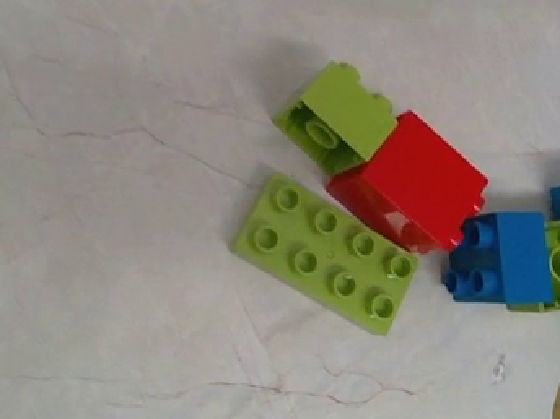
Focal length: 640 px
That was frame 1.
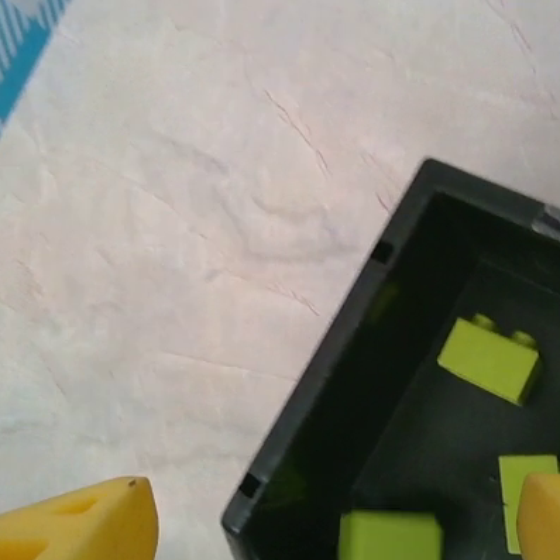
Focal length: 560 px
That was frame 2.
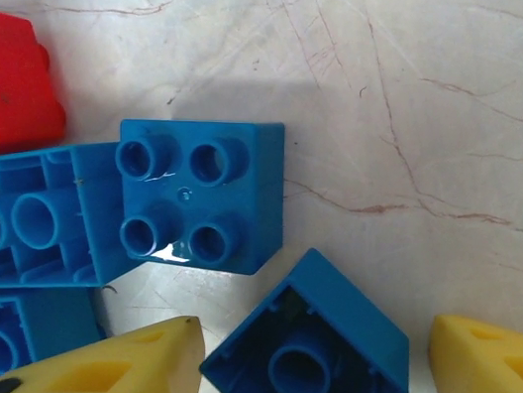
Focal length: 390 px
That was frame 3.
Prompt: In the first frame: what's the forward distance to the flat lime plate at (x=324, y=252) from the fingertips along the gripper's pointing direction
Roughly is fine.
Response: About 119 mm along the axis.

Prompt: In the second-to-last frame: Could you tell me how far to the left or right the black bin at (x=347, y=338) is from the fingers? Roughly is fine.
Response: About 5 mm to the right, I think.

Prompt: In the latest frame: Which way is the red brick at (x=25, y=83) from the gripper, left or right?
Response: The red brick at (x=25, y=83)? left.

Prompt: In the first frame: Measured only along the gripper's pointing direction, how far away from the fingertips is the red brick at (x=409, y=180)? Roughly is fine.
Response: Looks like 121 mm.

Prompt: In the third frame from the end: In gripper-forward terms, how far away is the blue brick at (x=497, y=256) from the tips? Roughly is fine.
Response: 113 mm or so.

